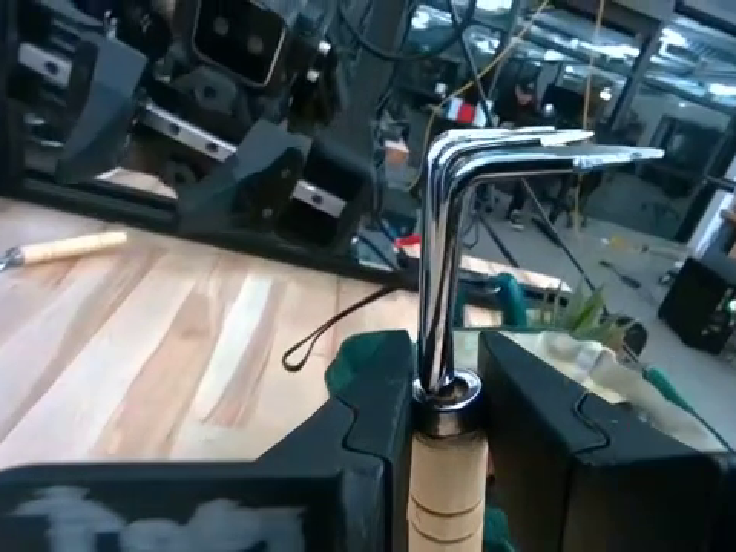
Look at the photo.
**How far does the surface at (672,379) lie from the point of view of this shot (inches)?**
93.1 in.

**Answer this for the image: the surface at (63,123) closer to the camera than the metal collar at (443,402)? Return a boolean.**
False

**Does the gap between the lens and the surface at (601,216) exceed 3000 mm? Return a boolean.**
True

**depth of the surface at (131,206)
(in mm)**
579 mm.

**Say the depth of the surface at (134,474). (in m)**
0.035 m.

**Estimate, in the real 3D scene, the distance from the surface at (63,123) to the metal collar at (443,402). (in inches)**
8.8 in.

